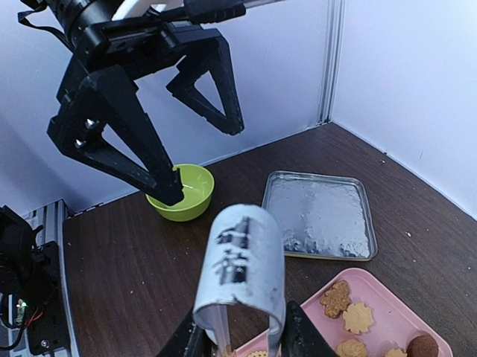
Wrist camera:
Pushing the pink tray at pixel column 398, row 325 to the silver tray at pixel column 322, row 213 moves it, in depth from the camera, farther
Best lateral move for the gripper to clear the green bowl at pixel column 197, row 178: right.
The horizontal direction the silver tray at pixel column 322, row 213 must move in the image to reach the green bowl at pixel column 197, row 178 is left.
